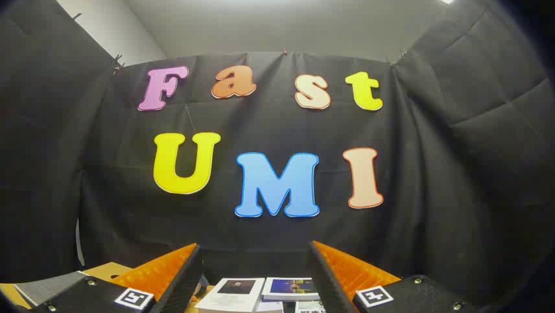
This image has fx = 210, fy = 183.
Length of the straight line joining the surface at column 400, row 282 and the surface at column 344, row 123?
98.6 cm

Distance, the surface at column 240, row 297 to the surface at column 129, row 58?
254.0 cm

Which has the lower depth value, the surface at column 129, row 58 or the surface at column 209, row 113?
the surface at column 209, row 113

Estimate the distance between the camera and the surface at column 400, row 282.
7.2 cm

